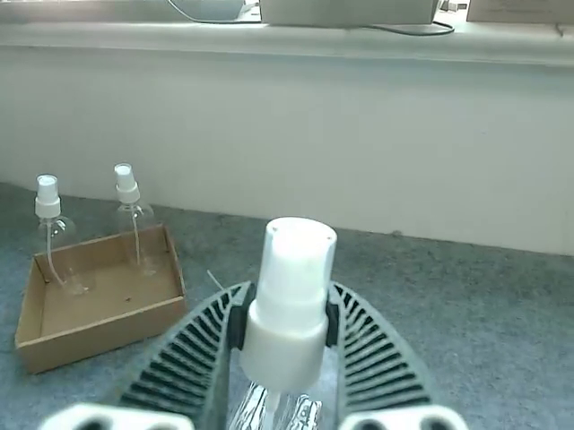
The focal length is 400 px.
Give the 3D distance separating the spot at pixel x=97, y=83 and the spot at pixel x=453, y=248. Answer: They're about 0.523 m apart.
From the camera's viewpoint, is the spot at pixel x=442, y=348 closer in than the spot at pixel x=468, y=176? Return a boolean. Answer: True
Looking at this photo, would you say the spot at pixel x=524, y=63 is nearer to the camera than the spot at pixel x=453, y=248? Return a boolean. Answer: True
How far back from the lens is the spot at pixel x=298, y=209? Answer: Close to 0.582 m.
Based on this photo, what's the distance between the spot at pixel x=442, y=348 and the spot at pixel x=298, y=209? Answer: Roughly 0.270 m in a straight line.
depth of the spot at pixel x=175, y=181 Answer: 0.609 m or so.
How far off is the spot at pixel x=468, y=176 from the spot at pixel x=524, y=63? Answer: The distance is about 0.144 m.
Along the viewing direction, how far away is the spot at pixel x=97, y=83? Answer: The depth is 0.549 m.
